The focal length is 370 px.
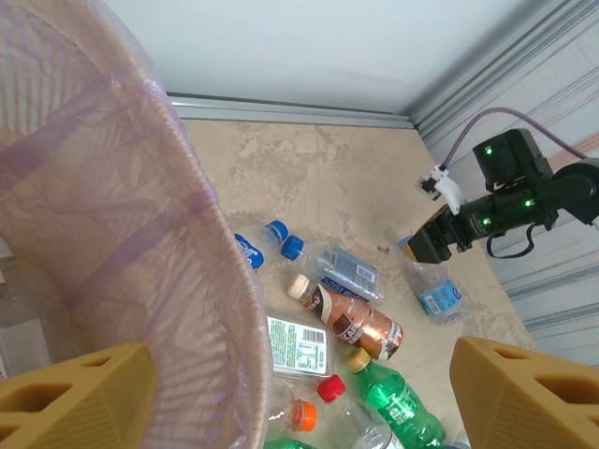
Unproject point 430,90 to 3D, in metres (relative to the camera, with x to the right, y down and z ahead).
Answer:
(0.348, -0.339, 0.933)

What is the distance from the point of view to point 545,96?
2.470ft

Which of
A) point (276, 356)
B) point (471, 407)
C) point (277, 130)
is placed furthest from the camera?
point (277, 130)

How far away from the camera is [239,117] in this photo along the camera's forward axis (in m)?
0.606

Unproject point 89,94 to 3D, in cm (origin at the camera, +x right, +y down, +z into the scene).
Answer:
(-9.5, -5.9, 16.6)

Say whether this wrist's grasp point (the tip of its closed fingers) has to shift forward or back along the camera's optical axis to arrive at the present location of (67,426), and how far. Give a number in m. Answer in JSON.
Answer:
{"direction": "back", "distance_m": 0.032}

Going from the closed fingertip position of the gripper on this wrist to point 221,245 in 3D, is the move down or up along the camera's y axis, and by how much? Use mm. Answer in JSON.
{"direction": "up", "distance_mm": 25}

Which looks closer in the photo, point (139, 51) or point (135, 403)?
point (135, 403)

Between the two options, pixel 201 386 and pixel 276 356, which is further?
pixel 276 356

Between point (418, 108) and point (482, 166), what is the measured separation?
0.518 m

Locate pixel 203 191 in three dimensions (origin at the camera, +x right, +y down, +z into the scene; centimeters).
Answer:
(-3.6, -1.2, 14.2)

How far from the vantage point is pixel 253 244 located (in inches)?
18.05

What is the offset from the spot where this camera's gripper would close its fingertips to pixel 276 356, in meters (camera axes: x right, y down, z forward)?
(-0.022, 0.117, 0.314)

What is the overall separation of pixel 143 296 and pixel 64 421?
145mm

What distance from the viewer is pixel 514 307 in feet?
2.586

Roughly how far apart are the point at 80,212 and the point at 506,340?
779 millimetres

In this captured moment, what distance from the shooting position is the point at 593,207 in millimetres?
417

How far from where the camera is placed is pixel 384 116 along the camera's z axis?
0.879m

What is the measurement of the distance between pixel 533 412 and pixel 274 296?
43.5 centimetres

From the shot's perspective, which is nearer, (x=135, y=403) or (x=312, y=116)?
(x=135, y=403)

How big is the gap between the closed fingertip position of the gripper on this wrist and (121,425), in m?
0.043

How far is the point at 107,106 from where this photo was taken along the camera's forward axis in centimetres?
16.3

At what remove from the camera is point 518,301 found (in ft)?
2.769

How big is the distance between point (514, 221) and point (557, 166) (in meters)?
0.384

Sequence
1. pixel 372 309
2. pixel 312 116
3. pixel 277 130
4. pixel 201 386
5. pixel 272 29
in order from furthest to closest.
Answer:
pixel 312 116
pixel 277 130
pixel 272 29
pixel 372 309
pixel 201 386

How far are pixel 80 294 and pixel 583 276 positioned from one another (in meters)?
0.891

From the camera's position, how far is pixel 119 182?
17.9 cm
